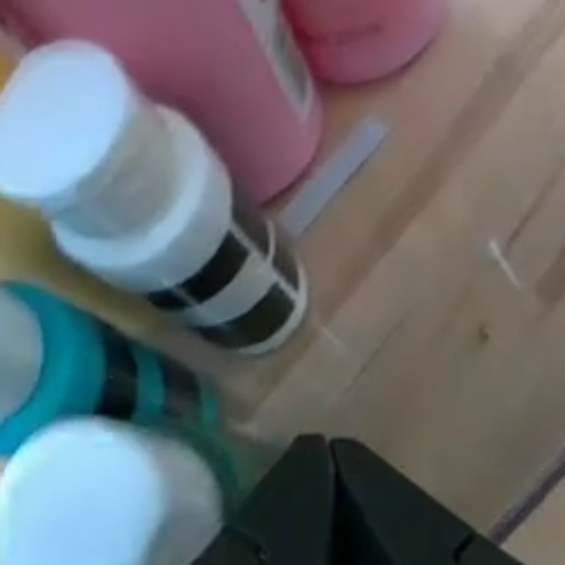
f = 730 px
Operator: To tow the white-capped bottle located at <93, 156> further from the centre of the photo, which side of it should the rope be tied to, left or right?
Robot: Left
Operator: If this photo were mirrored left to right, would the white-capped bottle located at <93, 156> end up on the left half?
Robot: No
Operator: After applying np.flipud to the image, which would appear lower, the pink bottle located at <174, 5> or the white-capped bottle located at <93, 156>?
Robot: The pink bottle
